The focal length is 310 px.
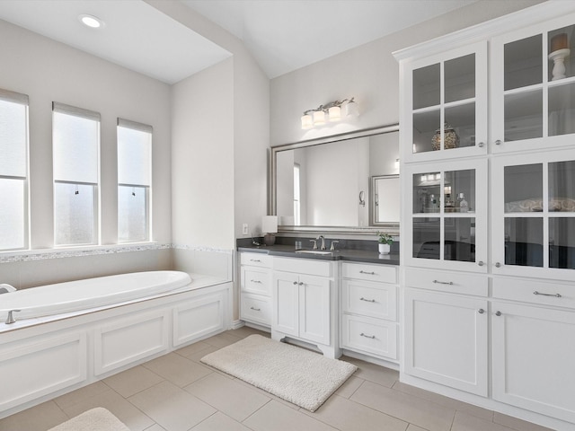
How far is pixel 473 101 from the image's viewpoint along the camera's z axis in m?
2.03

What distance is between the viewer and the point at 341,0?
282 cm

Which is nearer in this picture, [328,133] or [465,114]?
[465,114]

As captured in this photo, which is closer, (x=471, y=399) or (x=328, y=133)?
(x=471, y=399)

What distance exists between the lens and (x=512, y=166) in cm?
190

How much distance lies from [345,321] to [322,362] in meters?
0.38

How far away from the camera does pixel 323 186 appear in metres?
3.35

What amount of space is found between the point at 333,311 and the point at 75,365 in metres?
1.94

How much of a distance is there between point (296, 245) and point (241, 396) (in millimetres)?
1524

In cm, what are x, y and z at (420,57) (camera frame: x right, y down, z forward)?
(94, -112, 222)

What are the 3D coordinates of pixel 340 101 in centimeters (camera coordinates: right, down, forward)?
(55, -118, 323)

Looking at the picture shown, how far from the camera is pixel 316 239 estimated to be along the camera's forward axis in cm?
331

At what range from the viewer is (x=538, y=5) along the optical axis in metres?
1.77

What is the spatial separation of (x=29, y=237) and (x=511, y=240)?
12.7 ft

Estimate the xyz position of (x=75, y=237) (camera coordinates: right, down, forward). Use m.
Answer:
(-2.17, 0.23, 3.20)

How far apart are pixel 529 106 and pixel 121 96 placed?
12.5 feet

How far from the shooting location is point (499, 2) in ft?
8.00

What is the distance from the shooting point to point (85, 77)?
3.25 metres

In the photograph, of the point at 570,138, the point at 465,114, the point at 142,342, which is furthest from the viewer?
the point at 142,342

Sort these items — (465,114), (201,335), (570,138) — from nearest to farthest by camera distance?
1. (570,138)
2. (465,114)
3. (201,335)

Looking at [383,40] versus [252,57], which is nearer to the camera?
[383,40]

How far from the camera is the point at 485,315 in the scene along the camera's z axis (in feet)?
6.42

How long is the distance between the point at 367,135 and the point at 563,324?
2.06m
